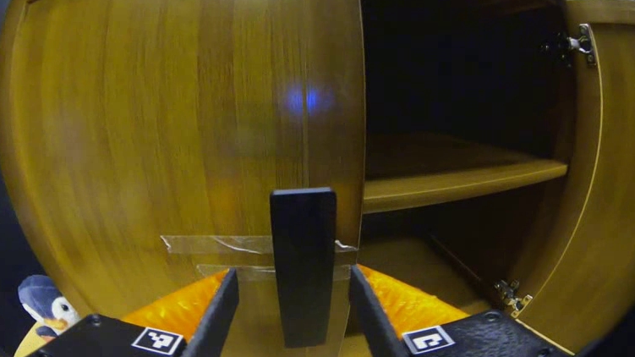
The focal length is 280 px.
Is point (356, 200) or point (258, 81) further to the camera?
point (356, 200)

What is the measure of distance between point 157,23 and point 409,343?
0.641 ft

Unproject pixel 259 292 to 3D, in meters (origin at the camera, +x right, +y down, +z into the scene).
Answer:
(-0.040, 0.093, 0.174)

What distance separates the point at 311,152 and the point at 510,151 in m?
0.240

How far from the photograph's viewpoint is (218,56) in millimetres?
120

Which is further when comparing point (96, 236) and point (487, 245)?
point (487, 245)

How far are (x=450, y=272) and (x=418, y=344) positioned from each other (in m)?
0.433

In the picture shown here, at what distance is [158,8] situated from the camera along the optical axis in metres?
0.099

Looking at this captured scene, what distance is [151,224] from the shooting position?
146 mm

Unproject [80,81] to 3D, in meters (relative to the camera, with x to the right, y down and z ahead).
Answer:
(-0.137, -0.060, 0.102)

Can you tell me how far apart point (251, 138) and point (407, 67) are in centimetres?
37.2

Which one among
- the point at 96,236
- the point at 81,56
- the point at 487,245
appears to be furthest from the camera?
the point at 487,245

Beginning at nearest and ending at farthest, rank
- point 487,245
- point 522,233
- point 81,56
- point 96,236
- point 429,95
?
1. point 81,56
2. point 96,236
3. point 522,233
4. point 487,245
5. point 429,95

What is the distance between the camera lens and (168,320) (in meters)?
0.085

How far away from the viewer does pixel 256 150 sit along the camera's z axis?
144 mm

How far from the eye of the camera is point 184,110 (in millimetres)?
127

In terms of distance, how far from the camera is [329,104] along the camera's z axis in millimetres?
142

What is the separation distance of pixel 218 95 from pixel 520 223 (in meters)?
0.383

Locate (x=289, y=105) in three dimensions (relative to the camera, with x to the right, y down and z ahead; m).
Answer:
(-0.015, -0.044, 0.139)

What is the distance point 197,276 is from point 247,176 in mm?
95

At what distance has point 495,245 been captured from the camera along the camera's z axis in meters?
0.336

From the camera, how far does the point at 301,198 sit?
12.5cm

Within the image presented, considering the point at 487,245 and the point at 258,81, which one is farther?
the point at 487,245
